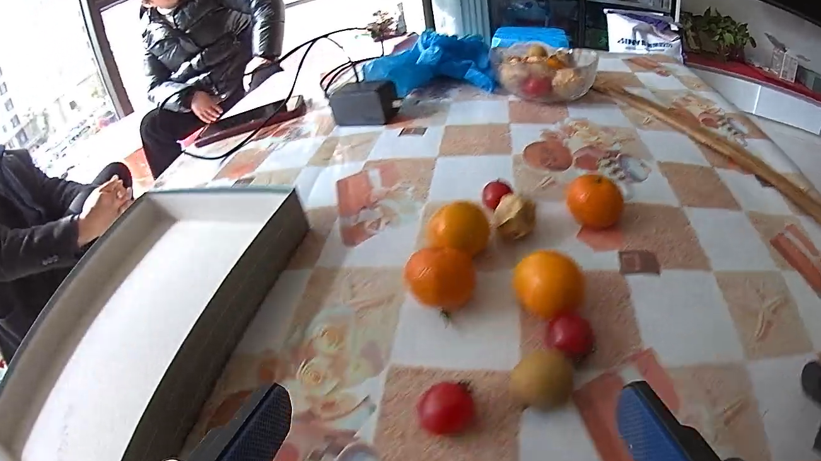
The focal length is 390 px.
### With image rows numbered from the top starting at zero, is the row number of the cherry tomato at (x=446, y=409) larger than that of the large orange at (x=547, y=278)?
yes

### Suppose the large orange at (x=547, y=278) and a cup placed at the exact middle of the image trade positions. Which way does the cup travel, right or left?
right

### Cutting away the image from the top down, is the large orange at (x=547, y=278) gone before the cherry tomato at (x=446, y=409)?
yes

